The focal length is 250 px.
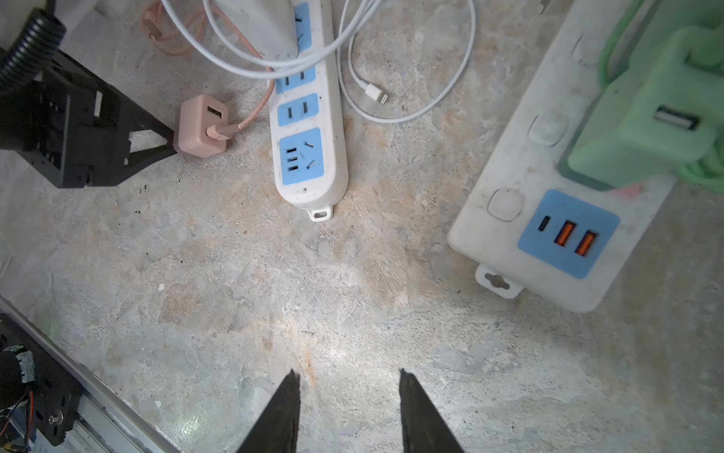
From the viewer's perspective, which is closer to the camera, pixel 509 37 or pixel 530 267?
pixel 530 267

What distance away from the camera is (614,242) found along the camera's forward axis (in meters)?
0.125

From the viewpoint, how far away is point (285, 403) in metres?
0.078

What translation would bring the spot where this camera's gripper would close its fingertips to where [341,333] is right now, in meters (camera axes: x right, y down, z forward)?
(-0.005, 0.016, 0.107)

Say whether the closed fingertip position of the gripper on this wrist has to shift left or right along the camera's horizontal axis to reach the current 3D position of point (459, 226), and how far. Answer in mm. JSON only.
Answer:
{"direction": "right", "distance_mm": 65}

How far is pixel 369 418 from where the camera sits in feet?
0.631

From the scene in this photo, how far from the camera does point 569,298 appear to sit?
0.428 feet

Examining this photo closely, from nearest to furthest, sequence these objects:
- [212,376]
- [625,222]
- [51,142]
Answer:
[625,222] < [51,142] < [212,376]

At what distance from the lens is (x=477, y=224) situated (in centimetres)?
14.5

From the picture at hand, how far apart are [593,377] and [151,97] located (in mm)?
447

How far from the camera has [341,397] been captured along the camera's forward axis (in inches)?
7.87

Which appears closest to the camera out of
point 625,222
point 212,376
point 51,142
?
point 625,222

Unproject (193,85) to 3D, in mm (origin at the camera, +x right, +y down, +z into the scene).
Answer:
(-159, -152, 261)

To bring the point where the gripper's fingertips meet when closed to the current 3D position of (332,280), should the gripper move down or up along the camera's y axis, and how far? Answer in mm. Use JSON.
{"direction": "up", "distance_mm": 23}

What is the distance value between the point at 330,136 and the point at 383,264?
0.095m

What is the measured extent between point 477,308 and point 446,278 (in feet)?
0.088

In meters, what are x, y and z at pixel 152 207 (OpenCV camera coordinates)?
(-0.212, -0.037, 0.274)

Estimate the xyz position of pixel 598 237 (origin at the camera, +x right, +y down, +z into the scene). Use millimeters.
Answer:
(126, -3, 127)

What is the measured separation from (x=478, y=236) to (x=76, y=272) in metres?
0.446

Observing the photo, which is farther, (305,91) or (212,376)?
(212,376)

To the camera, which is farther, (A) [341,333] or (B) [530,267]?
(A) [341,333]

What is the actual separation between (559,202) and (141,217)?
36.8 centimetres

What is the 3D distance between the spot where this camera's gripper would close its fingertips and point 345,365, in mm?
112

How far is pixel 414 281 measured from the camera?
0.185 metres

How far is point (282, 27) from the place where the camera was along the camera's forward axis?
0.167 metres

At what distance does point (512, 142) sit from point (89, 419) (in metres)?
0.487

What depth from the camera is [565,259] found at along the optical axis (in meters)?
0.131
